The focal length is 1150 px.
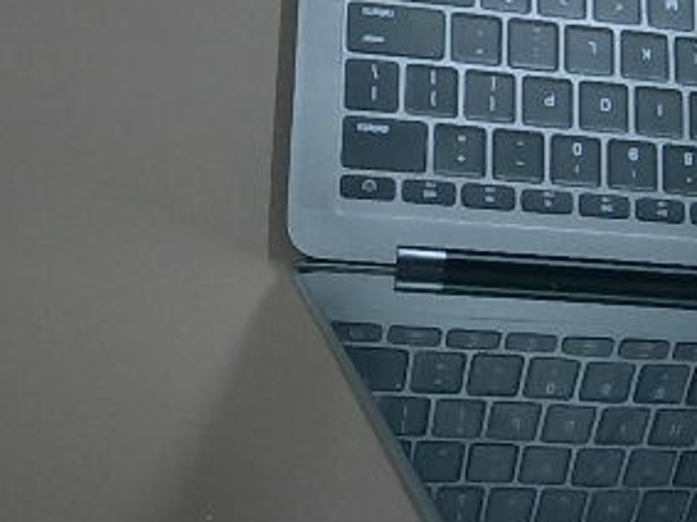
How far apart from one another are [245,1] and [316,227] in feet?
0.25

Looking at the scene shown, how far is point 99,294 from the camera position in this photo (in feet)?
1.10

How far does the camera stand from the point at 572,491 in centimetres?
17.2

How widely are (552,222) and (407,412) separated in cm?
16.3

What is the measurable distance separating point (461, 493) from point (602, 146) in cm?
21.6

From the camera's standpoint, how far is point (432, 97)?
1.157 ft

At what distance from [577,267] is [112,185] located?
14.3 cm

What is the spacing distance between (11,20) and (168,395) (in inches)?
4.74

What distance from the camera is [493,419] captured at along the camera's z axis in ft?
0.68

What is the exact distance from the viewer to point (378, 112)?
0.35 m

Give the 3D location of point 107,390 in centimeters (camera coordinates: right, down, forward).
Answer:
(-6.8, 3.6, 33.1)

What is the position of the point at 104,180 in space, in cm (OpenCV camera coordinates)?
(-7.2, -2.4, 33.9)

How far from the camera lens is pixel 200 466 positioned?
33.2 centimetres

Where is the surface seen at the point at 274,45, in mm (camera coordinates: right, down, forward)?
(-23, -67, 355)

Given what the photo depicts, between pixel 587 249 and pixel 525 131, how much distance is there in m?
0.04

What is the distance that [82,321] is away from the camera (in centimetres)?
33.2

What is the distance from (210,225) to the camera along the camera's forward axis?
343mm

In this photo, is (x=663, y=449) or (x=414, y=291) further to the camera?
(x=414, y=291)

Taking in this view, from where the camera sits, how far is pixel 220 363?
0.34 meters

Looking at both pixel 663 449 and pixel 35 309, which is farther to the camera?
pixel 35 309
